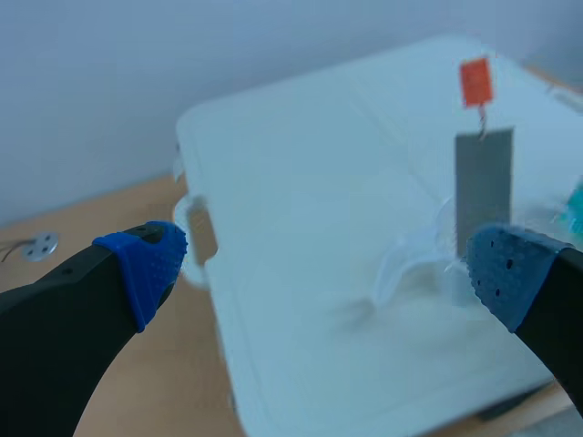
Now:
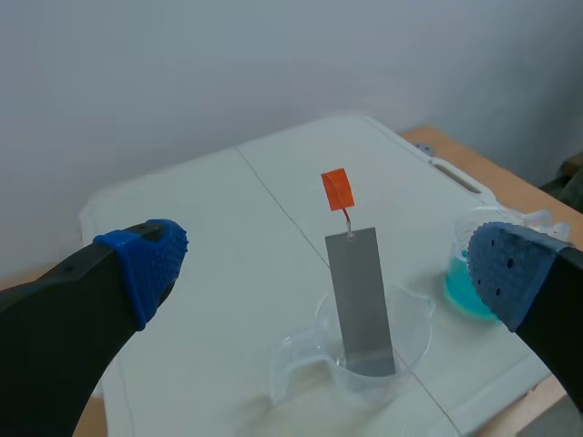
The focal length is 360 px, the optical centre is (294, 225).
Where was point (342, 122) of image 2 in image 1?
[446, 48]
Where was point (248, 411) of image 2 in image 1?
[352, 307]
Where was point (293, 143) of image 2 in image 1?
[393, 67]
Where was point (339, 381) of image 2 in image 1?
[444, 292]
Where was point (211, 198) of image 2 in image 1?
[309, 116]
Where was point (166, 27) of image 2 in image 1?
out of view
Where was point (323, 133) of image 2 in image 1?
[426, 58]
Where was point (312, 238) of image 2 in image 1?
[415, 160]
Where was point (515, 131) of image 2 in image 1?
out of view
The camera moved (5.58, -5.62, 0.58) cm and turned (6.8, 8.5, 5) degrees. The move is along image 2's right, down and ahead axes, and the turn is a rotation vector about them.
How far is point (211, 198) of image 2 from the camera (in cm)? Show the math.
Match in image 1: (309, 116)
Lens distortion: small
With the camera's turn undone = (309, 116) rotated by (-6.8, -8.5, -5) degrees = (248, 162)
Shift in x = 248 - 211 = 37 px
Pixels from centre = 248 - 294 = -46 px
Depth = (focal length * move right - pixels from centre * move ahead) / shift = (360 * 5.58 - (-46) * 0.58) / 37 = (2008.8 - (-26.68)) / 37 = 2035.48 / 37 = 55.0 cm
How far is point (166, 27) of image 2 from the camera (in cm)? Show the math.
Match in image 1: out of view, so can't triangulate
Estimated depth: about 52.8 cm
